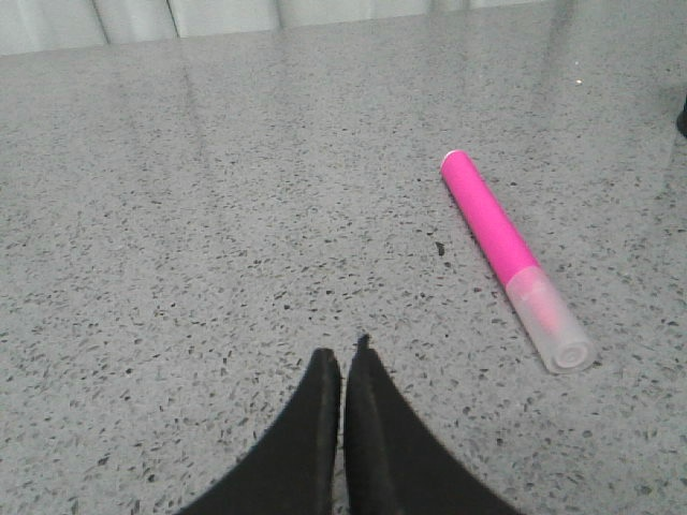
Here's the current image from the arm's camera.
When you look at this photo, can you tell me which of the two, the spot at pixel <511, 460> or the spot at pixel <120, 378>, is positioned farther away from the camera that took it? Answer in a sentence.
From the camera's viewpoint, the farther of the spot at pixel <511, 460> and the spot at pixel <120, 378> is the spot at pixel <120, 378>.
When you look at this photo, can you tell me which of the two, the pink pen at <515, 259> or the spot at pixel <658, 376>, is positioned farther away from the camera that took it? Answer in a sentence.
Of the pink pen at <515, 259> and the spot at pixel <658, 376>, the camera is farther from the pink pen at <515, 259>.
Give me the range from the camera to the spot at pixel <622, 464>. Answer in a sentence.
From where the picture was taken, the spot at pixel <622, 464> is about 5.5 inches away.
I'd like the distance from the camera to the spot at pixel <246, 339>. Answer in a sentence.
The camera depth at the spot at pixel <246, 339> is 7.4 inches.
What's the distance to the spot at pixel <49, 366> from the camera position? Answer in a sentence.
The distance between the lens and the spot at pixel <49, 366> is 7.3 inches.
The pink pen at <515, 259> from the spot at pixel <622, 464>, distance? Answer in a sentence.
As the crow flies, the pink pen at <515, 259> to the spot at pixel <622, 464> is 2.9 inches.
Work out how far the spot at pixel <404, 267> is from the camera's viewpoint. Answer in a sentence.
The camera sees the spot at pixel <404, 267> at a depth of 8.4 inches.
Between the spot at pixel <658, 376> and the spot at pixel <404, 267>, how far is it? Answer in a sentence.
The distance from the spot at pixel <404, 267> to the spot at pixel <658, 376> is 3.6 inches.
